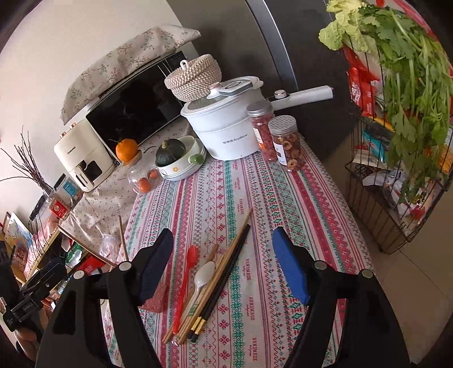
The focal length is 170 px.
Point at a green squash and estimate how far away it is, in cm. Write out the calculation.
Location: (172, 150)
Edges: (155, 160), (182, 143)
Apparent size = sqrt((182 - 155)^2 + (160 - 143)^2) = 32 px
True size ≈ 9.7 cm
Depth = focal length * true size / apparent size = 170 * 9.7 / 32 = 51.5 cm
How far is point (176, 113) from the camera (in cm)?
63.5
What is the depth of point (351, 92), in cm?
25.9
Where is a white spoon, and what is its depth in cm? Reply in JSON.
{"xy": [205, 274], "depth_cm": 27.9}
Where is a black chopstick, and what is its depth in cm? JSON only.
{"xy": [213, 299], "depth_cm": 24.8}
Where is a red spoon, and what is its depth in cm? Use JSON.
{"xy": [192, 252], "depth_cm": 32.9}
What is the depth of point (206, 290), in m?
0.265
